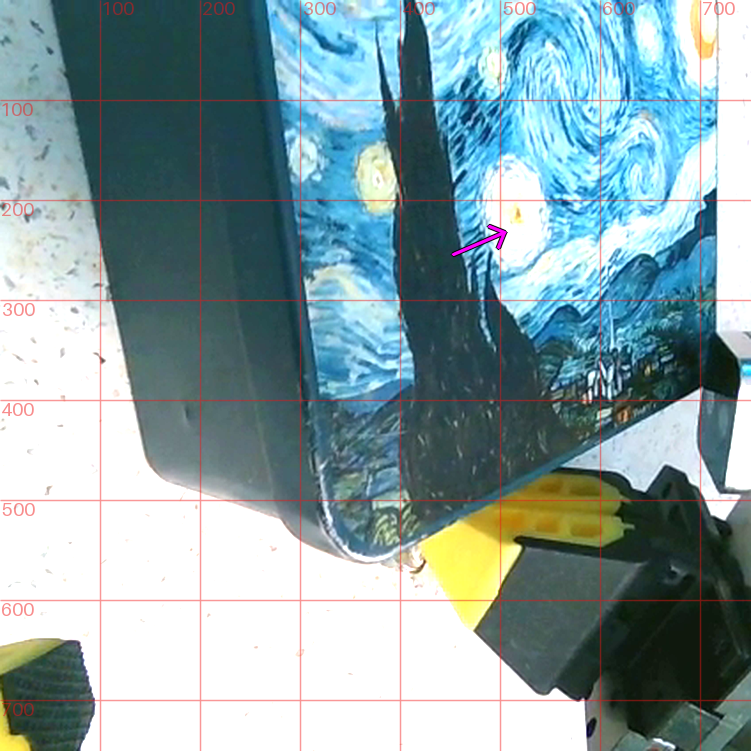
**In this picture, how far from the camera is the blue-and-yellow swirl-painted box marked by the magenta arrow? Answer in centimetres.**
approx. 14.4 centimeters

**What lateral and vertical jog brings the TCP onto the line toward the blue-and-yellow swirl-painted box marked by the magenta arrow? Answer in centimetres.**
right by 1.6 centimeters, up by 4.3 centimeters

